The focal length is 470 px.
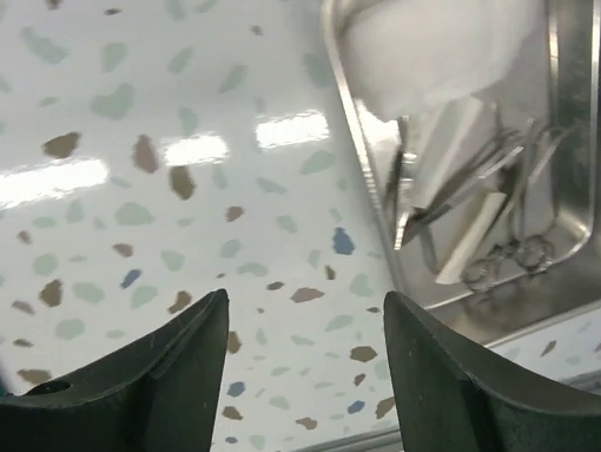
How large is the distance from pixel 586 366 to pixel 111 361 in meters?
0.430

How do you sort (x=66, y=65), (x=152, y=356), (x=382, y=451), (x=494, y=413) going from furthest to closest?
(x=382, y=451)
(x=66, y=65)
(x=152, y=356)
(x=494, y=413)

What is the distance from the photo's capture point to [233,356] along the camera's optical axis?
32.0 cm

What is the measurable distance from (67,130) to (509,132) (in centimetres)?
24.0

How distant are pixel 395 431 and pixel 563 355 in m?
0.157

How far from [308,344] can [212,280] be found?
3.41 inches

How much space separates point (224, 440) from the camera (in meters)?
0.360

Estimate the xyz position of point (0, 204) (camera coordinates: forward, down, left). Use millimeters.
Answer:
(243, -11, 156)

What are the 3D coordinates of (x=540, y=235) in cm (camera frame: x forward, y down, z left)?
(31.2, 0.6, -16.4)

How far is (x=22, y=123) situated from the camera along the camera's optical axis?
0.227 metres

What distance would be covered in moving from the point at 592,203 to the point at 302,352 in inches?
8.72

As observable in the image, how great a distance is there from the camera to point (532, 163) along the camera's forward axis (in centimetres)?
28.2

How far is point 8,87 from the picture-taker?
0.218 meters

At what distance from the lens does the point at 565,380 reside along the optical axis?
1.308 ft

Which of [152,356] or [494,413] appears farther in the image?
[152,356]

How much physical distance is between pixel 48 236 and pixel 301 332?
0.167m

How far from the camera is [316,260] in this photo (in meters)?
0.293

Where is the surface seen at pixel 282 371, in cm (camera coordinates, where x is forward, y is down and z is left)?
(33.4, 10.6, 1.3)

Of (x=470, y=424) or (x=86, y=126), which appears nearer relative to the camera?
(x=470, y=424)

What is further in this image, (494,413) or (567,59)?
(567,59)

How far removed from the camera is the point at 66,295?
27.5 centimetres

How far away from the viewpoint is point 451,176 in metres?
0.275

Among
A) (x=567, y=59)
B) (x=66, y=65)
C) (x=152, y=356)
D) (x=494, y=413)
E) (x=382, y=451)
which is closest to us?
(x=494, y=413)
